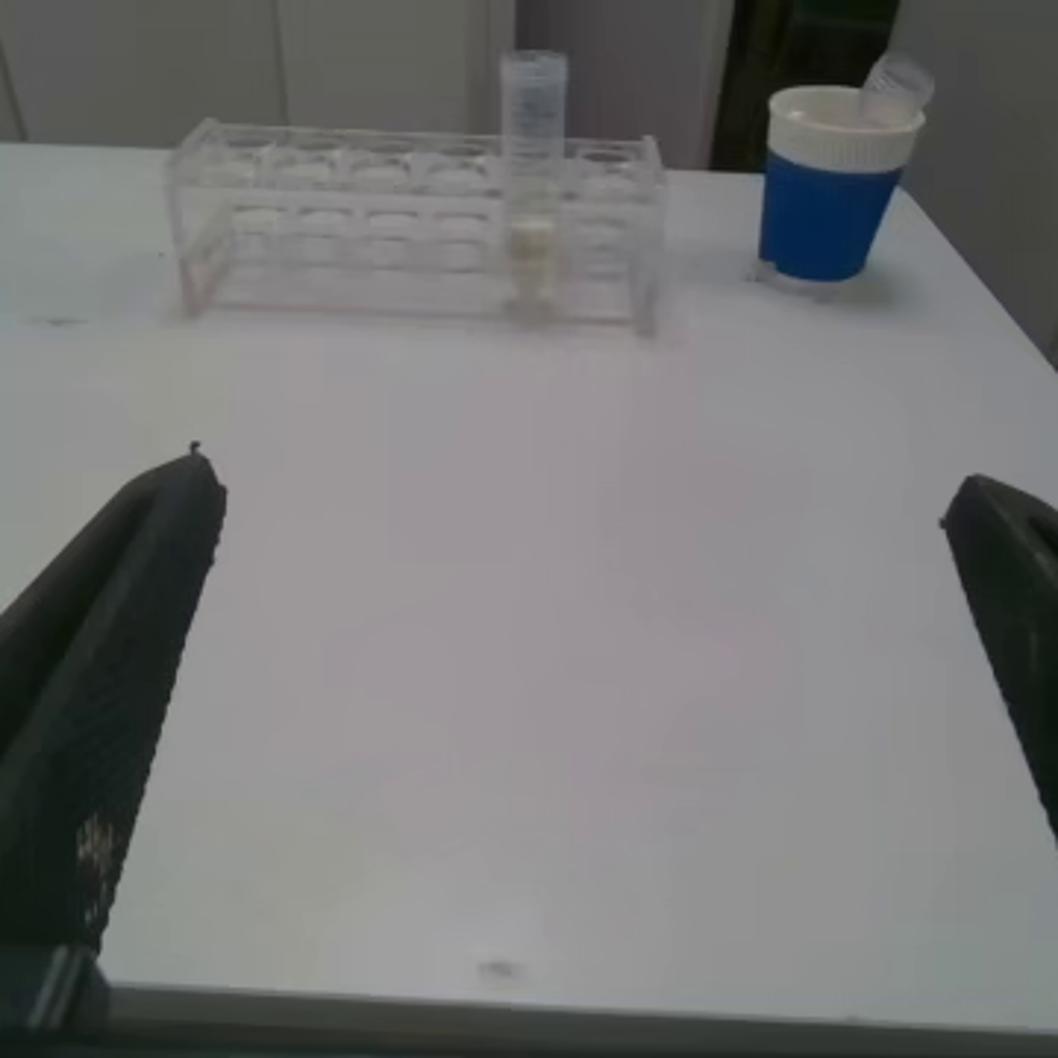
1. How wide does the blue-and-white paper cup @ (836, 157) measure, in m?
Something like 0.064 m.
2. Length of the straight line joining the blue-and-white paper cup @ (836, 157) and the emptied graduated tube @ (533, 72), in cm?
Around 16.0 cm, point to point.
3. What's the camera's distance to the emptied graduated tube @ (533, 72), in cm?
It's 42.4 cm away.
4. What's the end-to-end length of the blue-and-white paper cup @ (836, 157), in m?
0.099 m, roughly.
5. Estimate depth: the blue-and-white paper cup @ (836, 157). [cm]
47.1 cm, roughly.
